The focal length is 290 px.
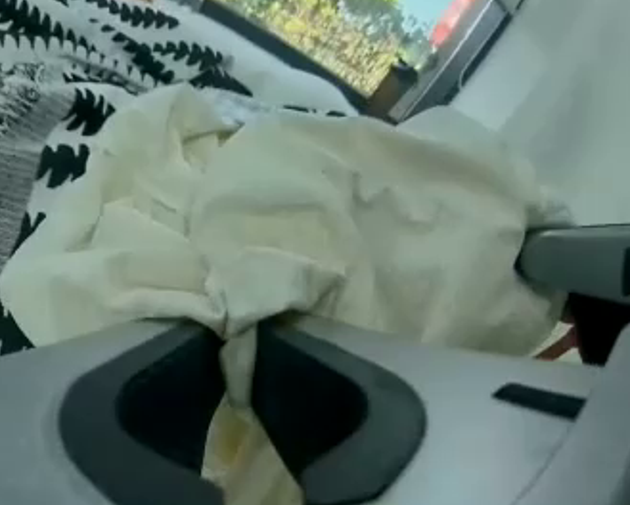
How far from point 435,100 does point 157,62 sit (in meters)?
0.906

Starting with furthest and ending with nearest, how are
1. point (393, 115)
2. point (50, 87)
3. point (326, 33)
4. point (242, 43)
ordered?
point (393, 115), point (326, 33), point (242, 43), point (50, 87)

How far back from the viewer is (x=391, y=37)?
76.7 cm

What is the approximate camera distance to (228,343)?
4.05 inches

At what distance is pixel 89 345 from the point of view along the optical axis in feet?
0.226

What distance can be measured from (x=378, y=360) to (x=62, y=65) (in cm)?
34.2

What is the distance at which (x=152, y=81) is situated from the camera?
246 mm

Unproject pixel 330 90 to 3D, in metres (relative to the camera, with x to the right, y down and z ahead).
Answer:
(0.041, -0.283, 0.475)

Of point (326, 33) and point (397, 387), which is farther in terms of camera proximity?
point (326, 33)

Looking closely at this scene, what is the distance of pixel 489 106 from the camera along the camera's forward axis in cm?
73.3

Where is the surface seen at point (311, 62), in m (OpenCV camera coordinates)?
(0.017, -0.554, 0.750)

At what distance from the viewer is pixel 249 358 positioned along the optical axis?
10.5cm

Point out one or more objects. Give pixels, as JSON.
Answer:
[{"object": "cream garment", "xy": [370, 230]}]

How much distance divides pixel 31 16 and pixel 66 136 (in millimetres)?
191

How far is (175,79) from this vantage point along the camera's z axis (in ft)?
0.864

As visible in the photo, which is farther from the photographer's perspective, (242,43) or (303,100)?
(242,43)

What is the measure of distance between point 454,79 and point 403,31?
0.224 m

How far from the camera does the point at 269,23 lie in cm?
68.2
